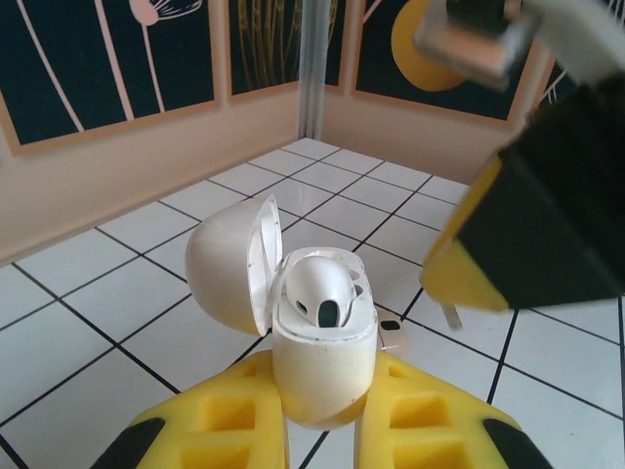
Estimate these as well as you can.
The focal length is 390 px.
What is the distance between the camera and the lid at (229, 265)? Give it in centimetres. 6.7
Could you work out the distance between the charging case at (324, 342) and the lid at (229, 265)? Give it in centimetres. 2.1
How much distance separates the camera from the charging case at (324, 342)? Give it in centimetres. 6.6
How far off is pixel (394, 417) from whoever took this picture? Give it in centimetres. 6.8
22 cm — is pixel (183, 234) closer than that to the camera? no
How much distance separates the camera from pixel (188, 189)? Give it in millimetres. 621
